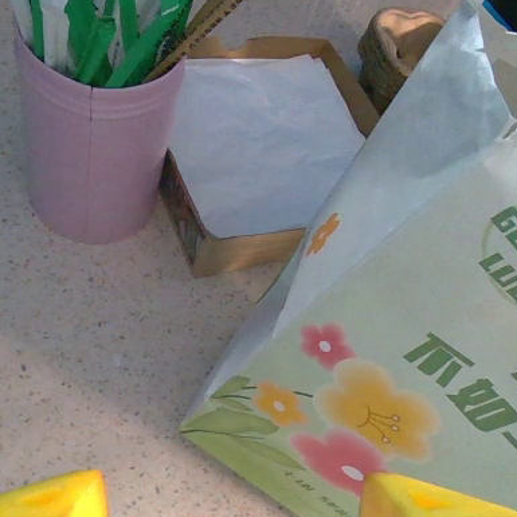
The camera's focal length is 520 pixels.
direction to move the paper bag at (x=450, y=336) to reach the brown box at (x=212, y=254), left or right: left
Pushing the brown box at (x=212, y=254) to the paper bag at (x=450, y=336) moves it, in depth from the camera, closer
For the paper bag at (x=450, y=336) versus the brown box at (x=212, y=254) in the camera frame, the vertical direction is down.
